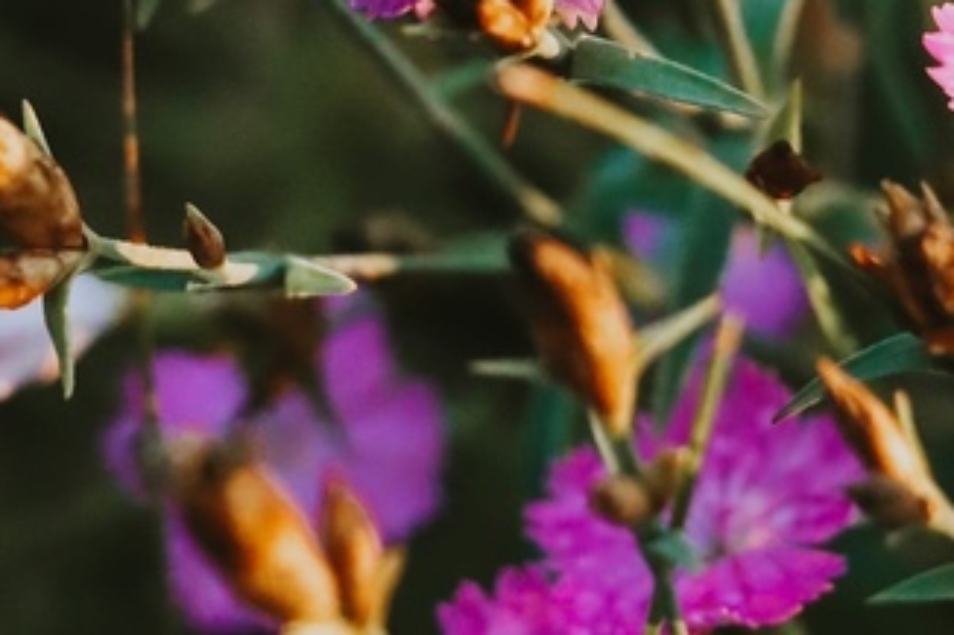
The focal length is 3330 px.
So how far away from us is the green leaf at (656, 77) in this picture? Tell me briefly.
Approximately 19.3 cm.
